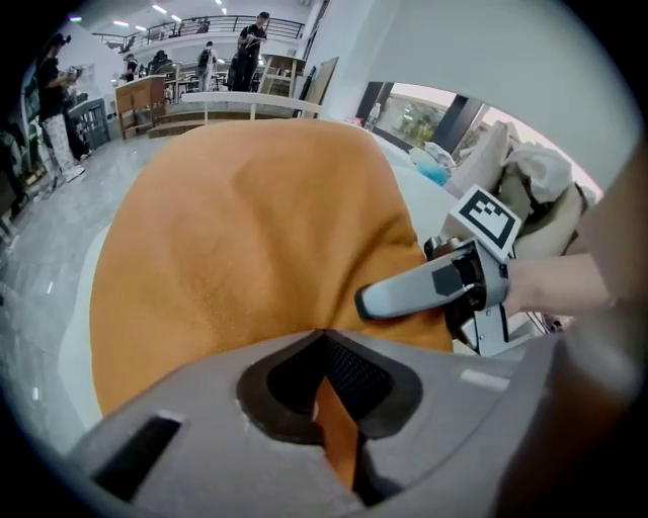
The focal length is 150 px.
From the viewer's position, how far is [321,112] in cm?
117.0

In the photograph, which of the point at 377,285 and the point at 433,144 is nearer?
the point at 377,285

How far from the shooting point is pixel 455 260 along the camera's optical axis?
0.089m

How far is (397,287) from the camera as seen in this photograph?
98 millimetres

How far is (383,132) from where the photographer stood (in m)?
0.875

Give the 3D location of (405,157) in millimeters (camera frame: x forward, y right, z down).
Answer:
(499, 322, -387)

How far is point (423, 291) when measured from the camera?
90mm

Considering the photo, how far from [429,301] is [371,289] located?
0.041 meters

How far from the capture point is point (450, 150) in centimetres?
52.9

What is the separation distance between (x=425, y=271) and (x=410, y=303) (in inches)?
0.94

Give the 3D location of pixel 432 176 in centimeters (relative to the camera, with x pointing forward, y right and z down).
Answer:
(38.6, 34.0, -24.6)

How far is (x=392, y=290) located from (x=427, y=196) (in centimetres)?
27.1

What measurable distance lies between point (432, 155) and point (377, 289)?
0.653m

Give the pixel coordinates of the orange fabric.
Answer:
(339, 434)

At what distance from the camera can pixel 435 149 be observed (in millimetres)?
429

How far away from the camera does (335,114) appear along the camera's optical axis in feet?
3.410

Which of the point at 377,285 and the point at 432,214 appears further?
the point at 432,214
